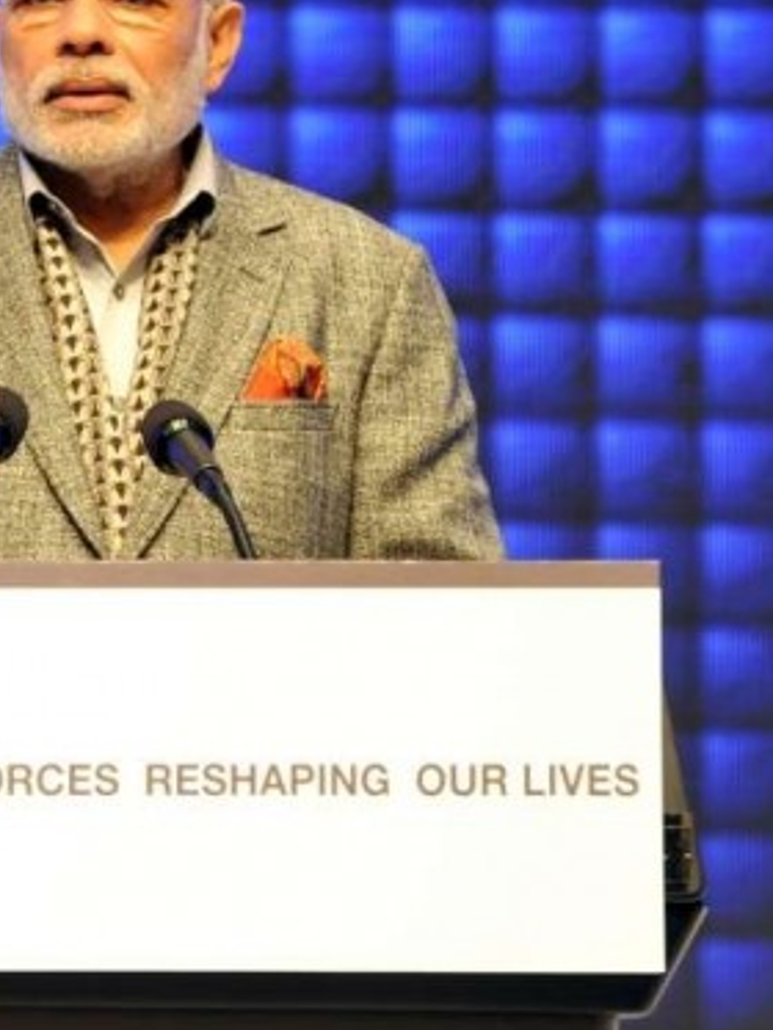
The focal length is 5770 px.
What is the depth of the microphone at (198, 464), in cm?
432.4
